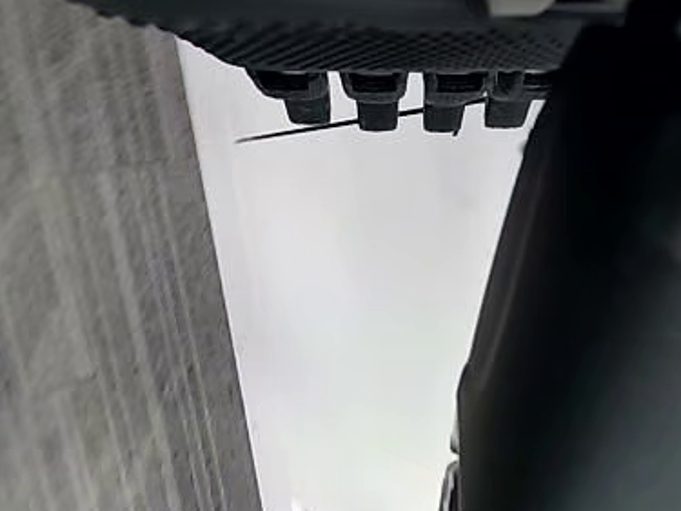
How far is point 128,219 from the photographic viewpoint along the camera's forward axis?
0.674 m

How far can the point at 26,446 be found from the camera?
2.134ft

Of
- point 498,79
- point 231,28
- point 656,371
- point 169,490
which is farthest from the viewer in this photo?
point 169,490

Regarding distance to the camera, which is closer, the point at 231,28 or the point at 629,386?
the point at 629,386

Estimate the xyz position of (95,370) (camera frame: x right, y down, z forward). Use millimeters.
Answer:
(-277, 128, 681)

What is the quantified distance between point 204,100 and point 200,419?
0.413 m

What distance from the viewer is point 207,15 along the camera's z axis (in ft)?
0.233

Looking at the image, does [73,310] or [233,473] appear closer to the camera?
[73,310]

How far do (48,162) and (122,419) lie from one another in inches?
12.25

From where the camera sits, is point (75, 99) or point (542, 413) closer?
point (542, 413)

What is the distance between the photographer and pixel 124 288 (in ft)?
2.246

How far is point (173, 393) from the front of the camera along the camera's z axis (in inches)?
29.20

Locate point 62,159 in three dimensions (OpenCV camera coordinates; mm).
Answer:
(-296, -107, 626)

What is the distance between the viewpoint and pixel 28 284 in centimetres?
62.6

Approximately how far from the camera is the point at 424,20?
2.68 inches

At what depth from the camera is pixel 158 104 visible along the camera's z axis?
67.3 centimetres

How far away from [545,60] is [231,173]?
0.558 m

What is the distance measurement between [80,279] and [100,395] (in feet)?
0.459

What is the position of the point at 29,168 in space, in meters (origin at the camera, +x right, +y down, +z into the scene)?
(-0.320, -0.094, 0.609)

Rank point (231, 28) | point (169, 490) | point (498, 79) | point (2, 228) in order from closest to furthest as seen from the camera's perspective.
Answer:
1. point (231, 28)
2. point (498, 79)
3. point (2, 228)
4. point (169, 490)

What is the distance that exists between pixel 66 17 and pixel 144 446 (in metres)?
0.506

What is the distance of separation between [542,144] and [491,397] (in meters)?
0.029

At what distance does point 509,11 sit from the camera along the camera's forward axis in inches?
2.43
